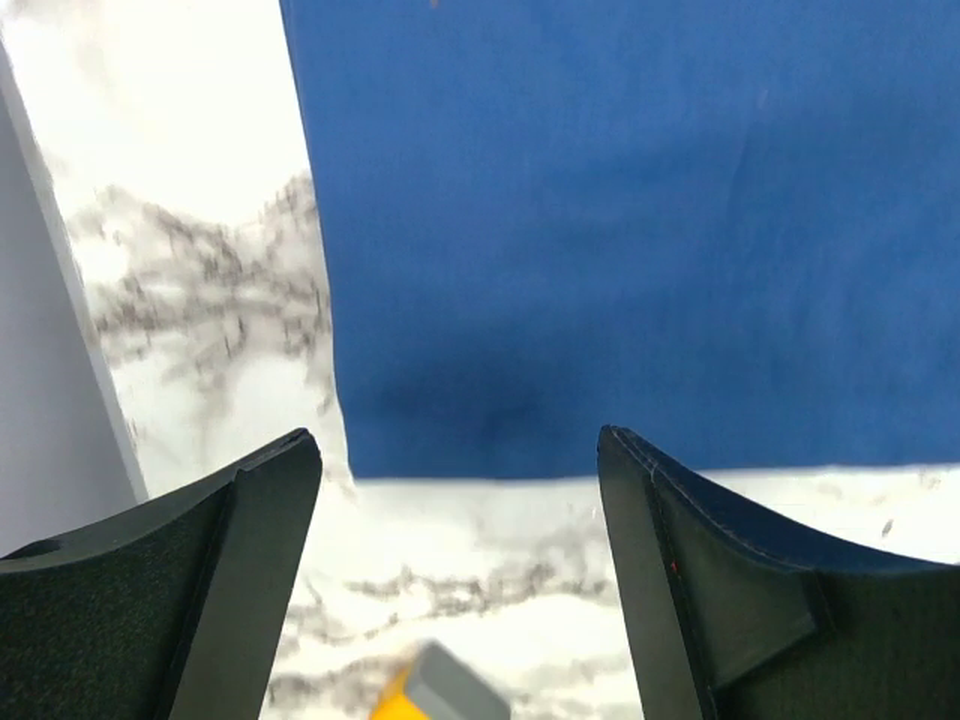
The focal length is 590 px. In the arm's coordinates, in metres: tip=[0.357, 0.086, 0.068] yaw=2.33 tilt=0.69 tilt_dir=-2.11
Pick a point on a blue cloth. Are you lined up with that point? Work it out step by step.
Blue cloth: pixel (665, 218)
Spot straight below the gripper: (492, 395)
Offset right in the image: about 0.051 m
Offset up in the image: about 0.055 m
Image right, in the arm's axes = (cos(yaw), sin(yaw)) = (cos(2.33), sin(2.33)) = (-0.688, 0.725)
Image up, in the arm's axes = (-sin(yaw), cos(yaw)) = (-0.725, -0.688)
Move = offset right * image right + offset up * image up = 0.051 * (-0.688, 0.725) + 0.055 * (-0.725, -0.688) = (-0.075, -0.001) m
Goal = tip + move = (0.357, 0.086) + (-0.075, -0.001) = (0.282, 0.085) m
Length of the move = sqrt((-0.075)^2 + (-0.001)^2) = 0.075 m
Lined up (within 0.02 m)? 0.075 >= 0.02, so no
